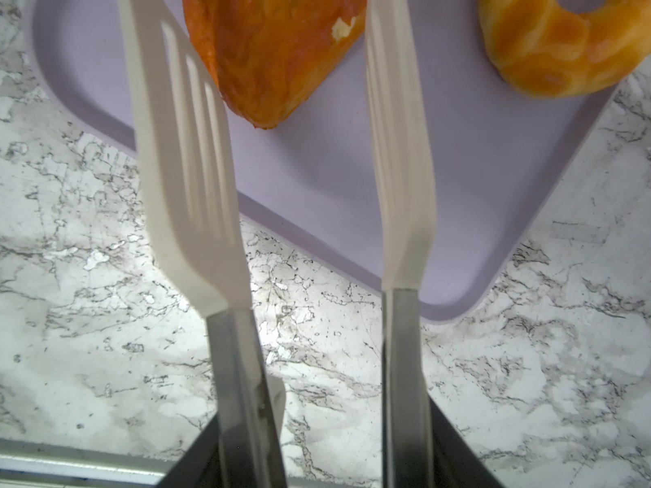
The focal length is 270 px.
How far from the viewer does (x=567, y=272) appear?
21.2 cm

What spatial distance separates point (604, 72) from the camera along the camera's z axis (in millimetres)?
138

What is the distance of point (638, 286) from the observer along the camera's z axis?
23.1 centimetres

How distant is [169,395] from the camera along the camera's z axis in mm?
176

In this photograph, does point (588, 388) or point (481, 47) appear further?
point (588, 388)

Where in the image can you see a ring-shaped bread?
[578, 42]

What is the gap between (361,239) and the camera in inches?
6.70

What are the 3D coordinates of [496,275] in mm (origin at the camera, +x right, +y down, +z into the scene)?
(115, 19, 181)

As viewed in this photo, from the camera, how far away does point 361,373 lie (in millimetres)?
198

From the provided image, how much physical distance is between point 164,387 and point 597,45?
30.0 cm

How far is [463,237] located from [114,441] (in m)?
0.254

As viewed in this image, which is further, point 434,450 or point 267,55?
point 267,55

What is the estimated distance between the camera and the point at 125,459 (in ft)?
0.594

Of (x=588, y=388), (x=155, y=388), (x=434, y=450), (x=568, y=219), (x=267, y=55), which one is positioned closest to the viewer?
(x=434, y=450)

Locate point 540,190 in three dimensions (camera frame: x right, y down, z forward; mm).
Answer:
(145, -34, 178)

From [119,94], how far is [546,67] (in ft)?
0.712

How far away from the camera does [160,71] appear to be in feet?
0.236

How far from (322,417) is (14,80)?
0.245 m
